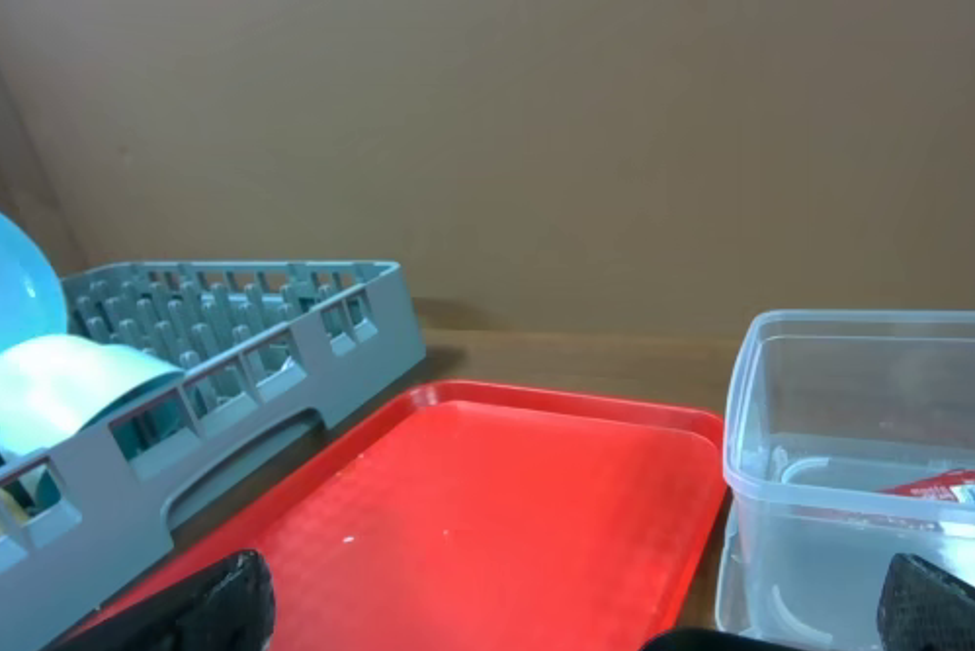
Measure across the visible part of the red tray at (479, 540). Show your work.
Real size ≈ 31.6 cm
Edge pixels: (195, 543), (705, 540)
Size in the image = √((705 − 195)² + (543 − 540)²) = 510 px
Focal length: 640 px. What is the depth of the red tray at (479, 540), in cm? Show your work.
Distance = focal length × real size / size in the image = 640 × 31.6 / 510 = 39.7 cm
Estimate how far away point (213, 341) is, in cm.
68.3
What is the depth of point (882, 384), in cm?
38.7
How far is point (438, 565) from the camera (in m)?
0.372
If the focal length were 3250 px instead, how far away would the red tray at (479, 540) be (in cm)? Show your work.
Distance = focal length × real size / size in the image = 3250 × 31.6 / 510 = 201.4 cm
